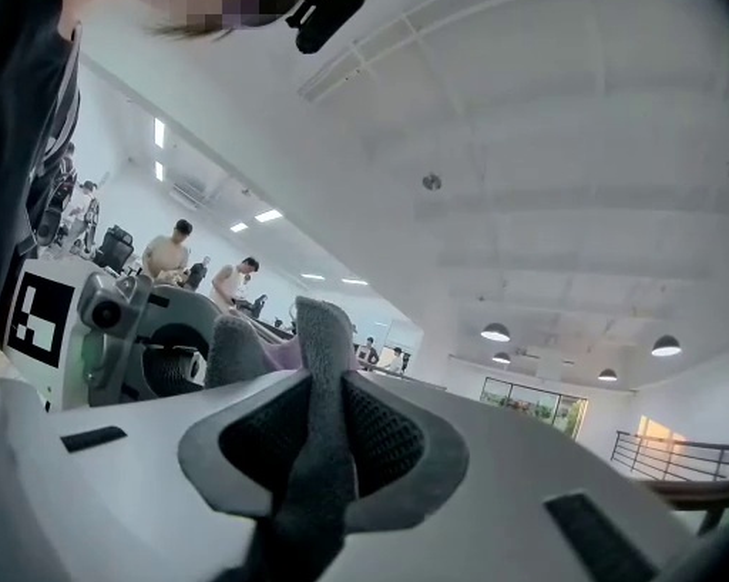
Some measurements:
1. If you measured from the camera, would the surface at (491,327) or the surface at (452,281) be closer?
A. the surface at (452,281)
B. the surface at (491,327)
B
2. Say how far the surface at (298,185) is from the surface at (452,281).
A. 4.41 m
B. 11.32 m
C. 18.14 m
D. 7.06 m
A
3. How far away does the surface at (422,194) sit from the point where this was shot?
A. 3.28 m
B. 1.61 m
A
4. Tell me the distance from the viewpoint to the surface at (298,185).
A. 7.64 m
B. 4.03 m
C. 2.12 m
C
